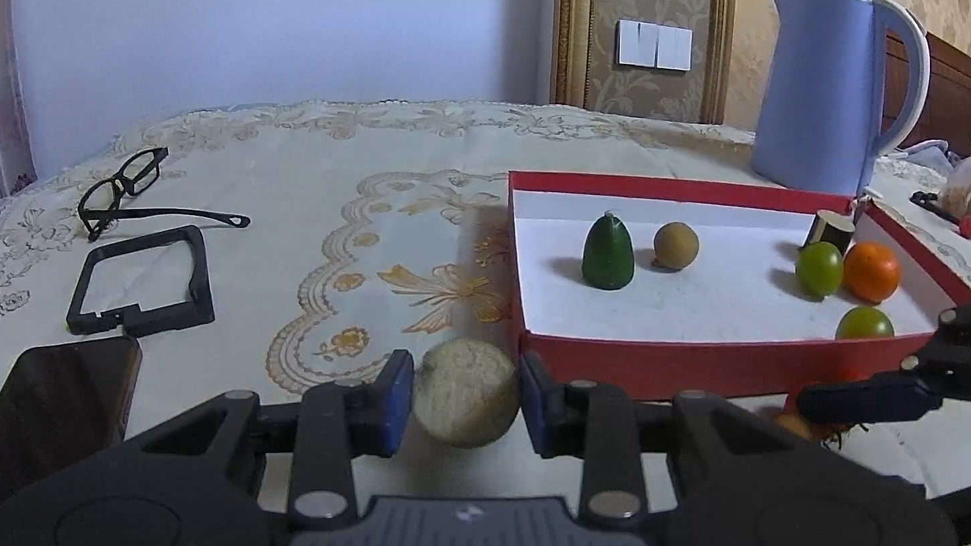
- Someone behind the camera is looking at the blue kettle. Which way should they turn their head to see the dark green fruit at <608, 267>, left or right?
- left
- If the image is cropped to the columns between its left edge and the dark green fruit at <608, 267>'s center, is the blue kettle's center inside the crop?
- no
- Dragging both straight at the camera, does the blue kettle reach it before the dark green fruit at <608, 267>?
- no
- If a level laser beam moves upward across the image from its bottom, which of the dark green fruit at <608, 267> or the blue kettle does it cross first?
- the dark green fruit
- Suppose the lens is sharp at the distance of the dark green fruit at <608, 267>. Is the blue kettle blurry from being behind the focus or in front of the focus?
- behind the focus
